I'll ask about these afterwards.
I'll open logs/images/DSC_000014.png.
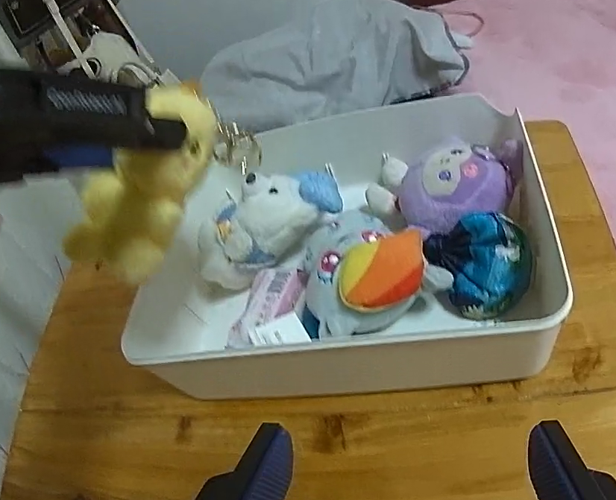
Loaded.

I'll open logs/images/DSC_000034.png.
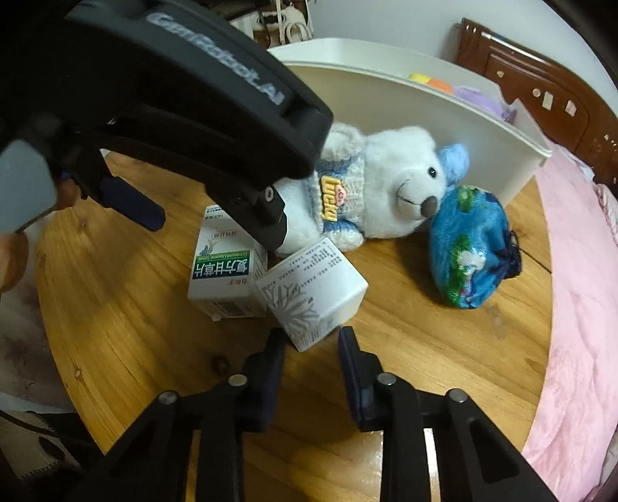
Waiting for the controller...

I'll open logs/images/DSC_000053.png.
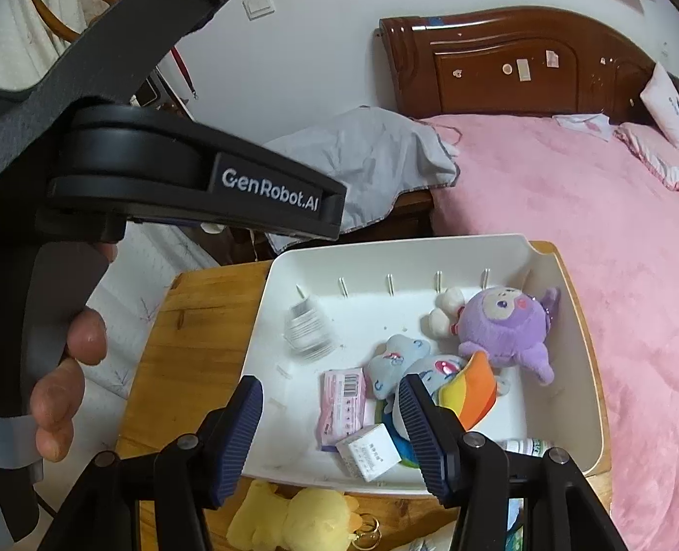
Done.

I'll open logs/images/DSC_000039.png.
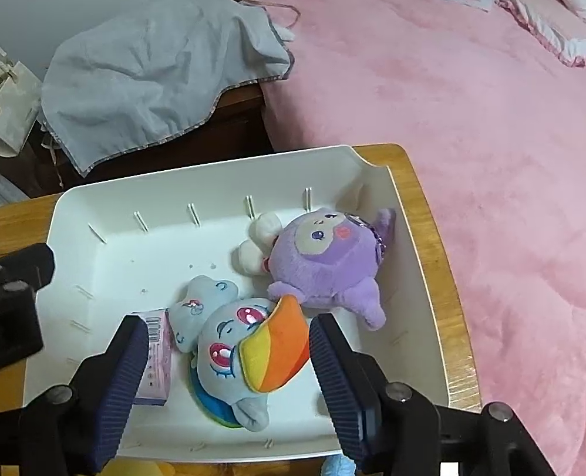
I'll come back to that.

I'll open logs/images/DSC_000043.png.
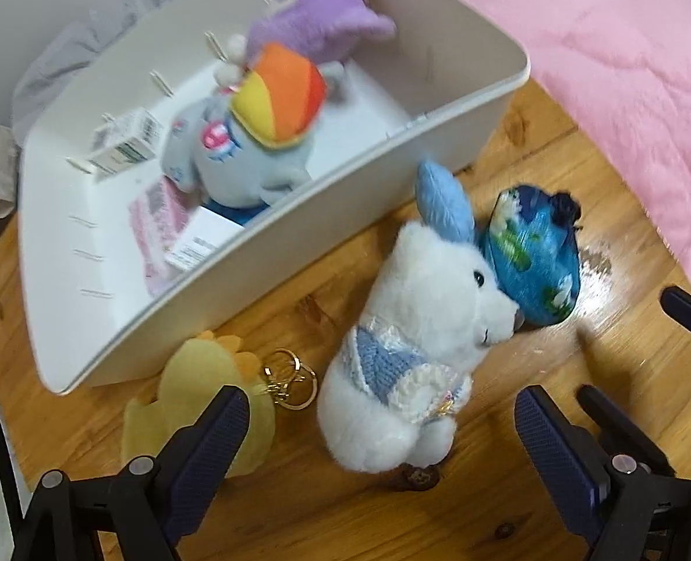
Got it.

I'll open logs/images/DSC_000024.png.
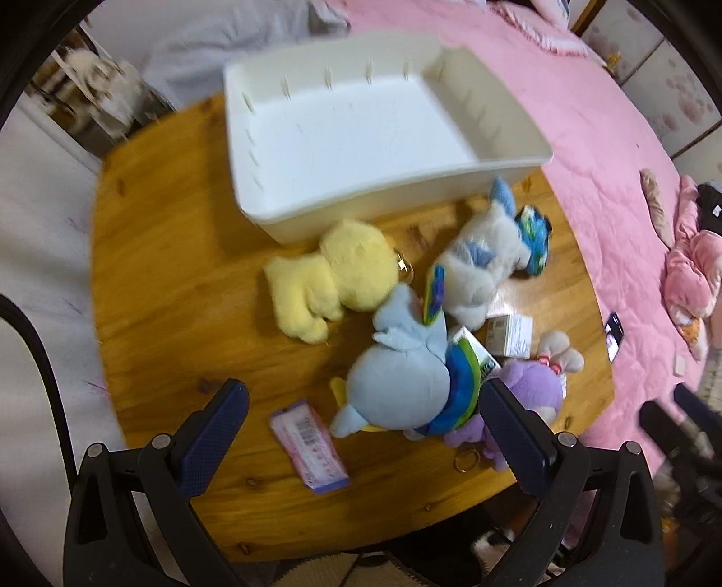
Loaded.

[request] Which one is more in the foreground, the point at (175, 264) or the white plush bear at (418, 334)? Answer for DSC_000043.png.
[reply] The white plush bear at (418, 334).
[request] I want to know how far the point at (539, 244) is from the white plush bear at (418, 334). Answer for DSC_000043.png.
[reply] 0.069 m.
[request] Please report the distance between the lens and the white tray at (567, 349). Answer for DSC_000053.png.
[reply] 0.213 m.
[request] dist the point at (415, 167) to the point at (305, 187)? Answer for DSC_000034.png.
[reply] 0.062 m.
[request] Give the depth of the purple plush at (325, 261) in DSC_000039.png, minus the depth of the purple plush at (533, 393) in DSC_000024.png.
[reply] 0.089 m.
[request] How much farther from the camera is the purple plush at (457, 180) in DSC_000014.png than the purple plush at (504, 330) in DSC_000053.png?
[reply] 0.090 m.
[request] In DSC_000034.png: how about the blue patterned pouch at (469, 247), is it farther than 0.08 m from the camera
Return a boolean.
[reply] True
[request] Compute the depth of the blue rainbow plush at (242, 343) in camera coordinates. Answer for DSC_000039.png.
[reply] 0.243 m.
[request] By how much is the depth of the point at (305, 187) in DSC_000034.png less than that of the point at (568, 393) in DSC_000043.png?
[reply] 0.034 m.
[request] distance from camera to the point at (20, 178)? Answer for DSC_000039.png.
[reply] 0.750 m.
